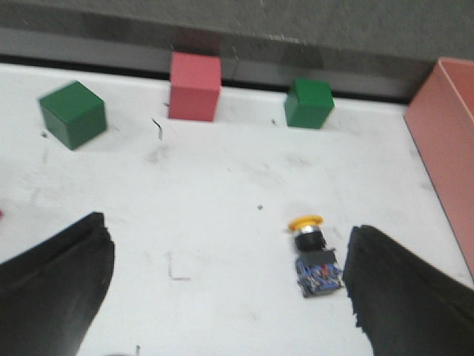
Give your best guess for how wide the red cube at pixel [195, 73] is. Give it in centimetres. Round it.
Around 6 centimetres across.
